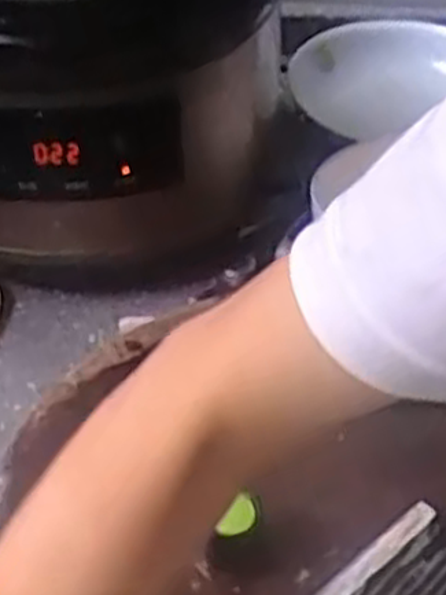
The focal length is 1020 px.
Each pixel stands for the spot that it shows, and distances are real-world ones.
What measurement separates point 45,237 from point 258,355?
35.4cm

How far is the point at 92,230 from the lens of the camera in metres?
0.667

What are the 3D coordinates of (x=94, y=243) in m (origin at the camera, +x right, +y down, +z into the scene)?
(-0.086, -0.035, 0.678)

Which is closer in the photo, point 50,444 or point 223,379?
point 223,379

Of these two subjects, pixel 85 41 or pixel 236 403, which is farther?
pixel 85 41

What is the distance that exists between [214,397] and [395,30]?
0.677 m

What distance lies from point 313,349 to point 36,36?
0.383 m

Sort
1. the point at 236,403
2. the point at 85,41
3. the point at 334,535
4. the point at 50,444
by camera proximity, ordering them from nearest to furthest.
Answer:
the point at 236,403, the point at 334,535, the point at 50,444, the point at 85,41

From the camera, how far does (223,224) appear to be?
2.400 feet

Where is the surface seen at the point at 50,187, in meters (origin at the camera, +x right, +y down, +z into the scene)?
(-0.107, -0.068, 0.632)

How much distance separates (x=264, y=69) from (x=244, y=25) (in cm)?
3.9

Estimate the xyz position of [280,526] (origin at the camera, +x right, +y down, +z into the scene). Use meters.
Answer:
(0.029, 0.117, 0.516)

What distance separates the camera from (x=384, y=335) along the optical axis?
0.908ft

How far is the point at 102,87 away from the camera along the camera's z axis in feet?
1.884

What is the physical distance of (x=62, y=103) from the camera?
1.879 feet

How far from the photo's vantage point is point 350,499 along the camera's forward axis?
52.6 cm

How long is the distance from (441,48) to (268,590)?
0.601 metres

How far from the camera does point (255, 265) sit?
2.365 ft

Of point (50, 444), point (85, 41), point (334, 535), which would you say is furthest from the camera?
point (85, 41)

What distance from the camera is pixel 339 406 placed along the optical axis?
0.355m

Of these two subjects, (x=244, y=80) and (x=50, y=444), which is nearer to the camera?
(x=50, y=444)

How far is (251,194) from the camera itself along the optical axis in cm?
73.7

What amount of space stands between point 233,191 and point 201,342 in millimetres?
370
